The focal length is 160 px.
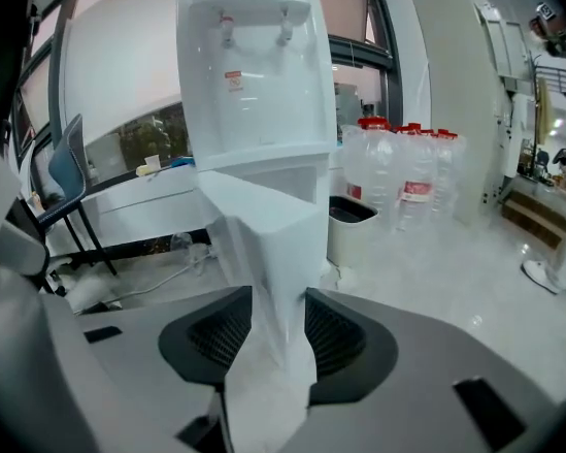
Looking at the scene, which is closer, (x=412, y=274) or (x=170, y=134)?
(x=412, y=274)

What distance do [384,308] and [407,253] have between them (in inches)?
26.70

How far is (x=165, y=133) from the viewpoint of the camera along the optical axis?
75.4 cm

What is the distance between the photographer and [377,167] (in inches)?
19.28

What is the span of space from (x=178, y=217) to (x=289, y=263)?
71.5 cm

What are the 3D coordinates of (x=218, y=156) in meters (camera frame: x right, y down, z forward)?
(-0.121, -0.130, 0.260)

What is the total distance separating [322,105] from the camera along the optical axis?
0.870ft

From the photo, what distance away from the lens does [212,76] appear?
0.202m

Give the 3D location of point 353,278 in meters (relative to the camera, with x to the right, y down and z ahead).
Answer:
(0.241, 0.180, 0.501)

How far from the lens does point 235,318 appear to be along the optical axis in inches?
3.61

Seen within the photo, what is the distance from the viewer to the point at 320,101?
0.262 metres

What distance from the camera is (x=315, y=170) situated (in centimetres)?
36.4

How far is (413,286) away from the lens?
0.430 m

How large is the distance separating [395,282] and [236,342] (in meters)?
0.571

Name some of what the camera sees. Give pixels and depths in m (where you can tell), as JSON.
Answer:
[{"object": "white bin", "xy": [351, 239], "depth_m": 0.473}, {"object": "water dispenser", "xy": [258, 70]}, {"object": "pale floor", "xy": [448, 277]}]

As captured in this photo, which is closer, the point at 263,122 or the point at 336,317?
the point at 336,317

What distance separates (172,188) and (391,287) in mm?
915

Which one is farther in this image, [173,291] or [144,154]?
[144,154]
